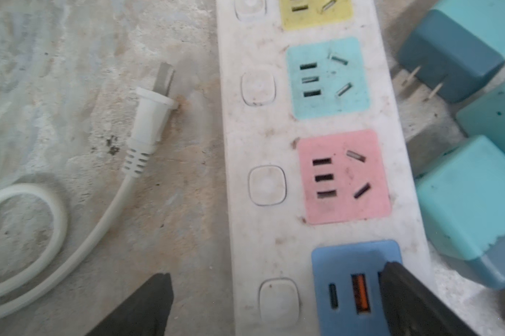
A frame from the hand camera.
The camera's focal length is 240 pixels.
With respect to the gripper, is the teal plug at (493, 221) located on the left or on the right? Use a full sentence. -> Aligning the TCP with the teal plug at (493, 221) requires a shift to the right.
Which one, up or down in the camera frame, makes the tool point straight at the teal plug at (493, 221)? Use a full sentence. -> Judging by the wrist camera, the tool tip reaches alignment with the teal plug at (493, 221) by moving up.
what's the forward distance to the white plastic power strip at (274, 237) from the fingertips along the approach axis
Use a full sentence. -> The along-axis distance from the fingertips to the white plastic power strip at (274, 237) works out to 10 millimetres.
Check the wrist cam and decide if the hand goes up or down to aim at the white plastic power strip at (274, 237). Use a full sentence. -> Aiming the end effector at the white plastic power strip at (274, 237) requires, in the camera image, a move up.
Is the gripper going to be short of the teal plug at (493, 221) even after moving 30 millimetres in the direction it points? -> no
